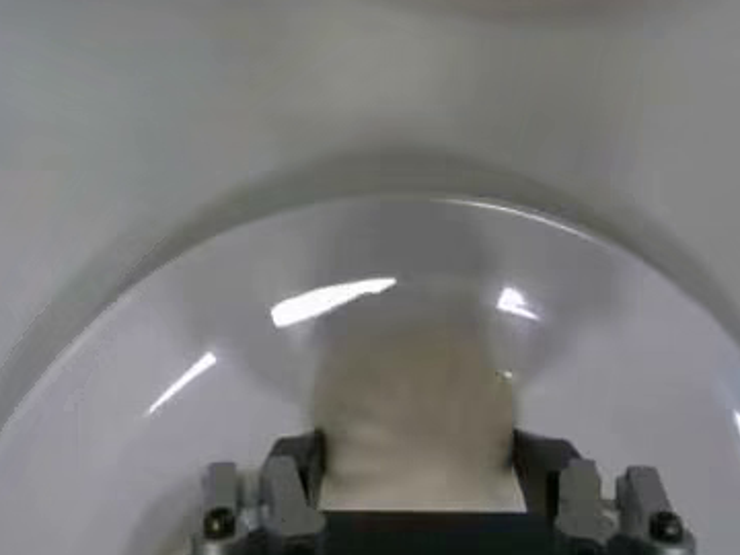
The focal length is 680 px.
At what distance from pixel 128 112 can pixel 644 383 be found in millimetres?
221

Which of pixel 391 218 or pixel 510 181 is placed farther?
pixel 510 181

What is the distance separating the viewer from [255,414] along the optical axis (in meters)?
0.247

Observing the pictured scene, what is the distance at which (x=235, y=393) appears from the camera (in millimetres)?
244

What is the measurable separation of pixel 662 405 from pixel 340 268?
5.29 inches

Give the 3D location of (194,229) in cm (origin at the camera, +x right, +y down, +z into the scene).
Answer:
(-6.5, -1.8, 25.8)

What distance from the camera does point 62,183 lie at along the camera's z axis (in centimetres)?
25.5

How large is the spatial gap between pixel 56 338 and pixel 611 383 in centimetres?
20.7

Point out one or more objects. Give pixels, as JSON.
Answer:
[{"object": "baozi", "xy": [412, 412]}]

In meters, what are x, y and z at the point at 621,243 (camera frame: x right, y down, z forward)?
(0.102, -0.014, 0.273)

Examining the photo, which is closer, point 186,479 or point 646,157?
point 186,479

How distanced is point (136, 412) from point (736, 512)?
0.228 meters

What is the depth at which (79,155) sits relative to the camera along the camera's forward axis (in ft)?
0.841

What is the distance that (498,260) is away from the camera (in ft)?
0.810

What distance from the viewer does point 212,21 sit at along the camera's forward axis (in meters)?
0.265

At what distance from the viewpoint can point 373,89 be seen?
26.8 cm

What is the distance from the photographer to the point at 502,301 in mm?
251
